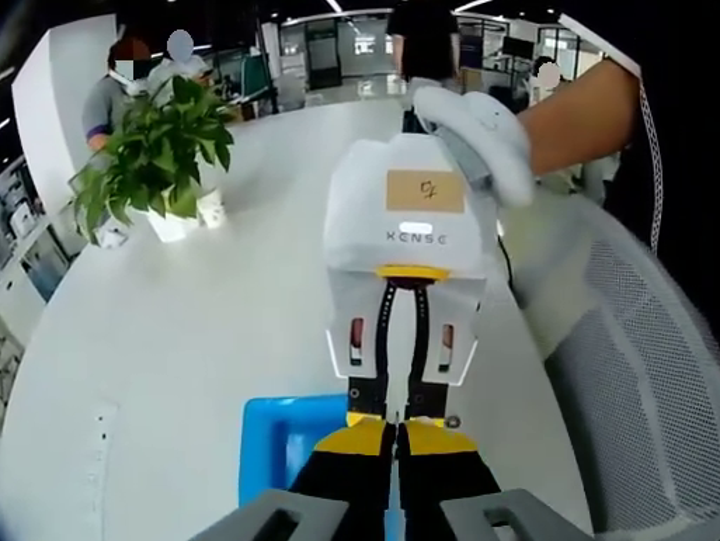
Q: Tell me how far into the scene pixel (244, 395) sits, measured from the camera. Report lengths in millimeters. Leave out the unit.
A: 301
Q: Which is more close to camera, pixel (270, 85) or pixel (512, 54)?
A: pixel (270, 85)
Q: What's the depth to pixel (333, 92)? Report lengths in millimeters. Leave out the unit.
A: 4334
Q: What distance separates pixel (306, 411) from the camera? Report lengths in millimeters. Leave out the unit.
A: 250
